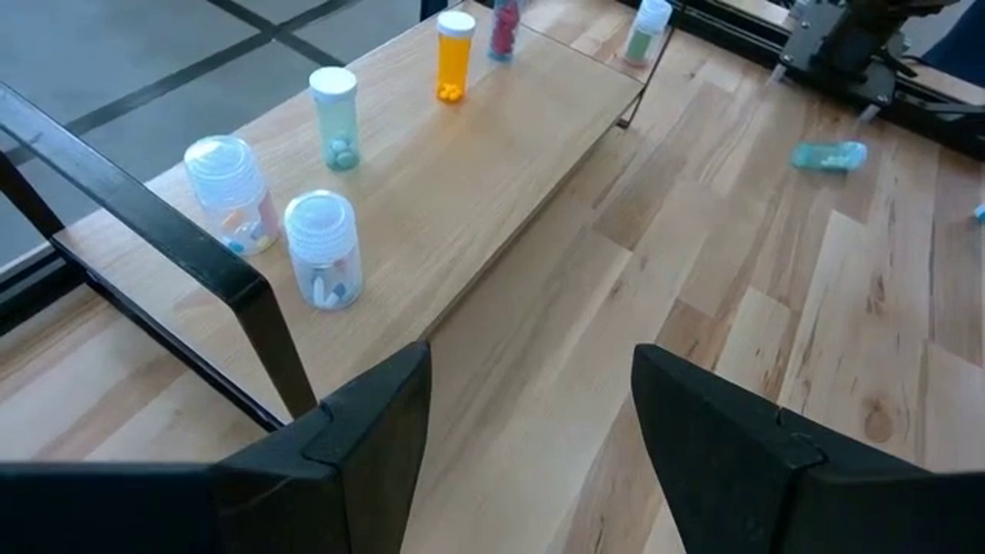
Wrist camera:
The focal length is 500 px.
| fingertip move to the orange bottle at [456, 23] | left: 3.9 centimetres, up: 10.6 centimetres and forward: 28.8 centimetres |
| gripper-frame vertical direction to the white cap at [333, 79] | up |
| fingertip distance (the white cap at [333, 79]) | 24.5 centimetres |
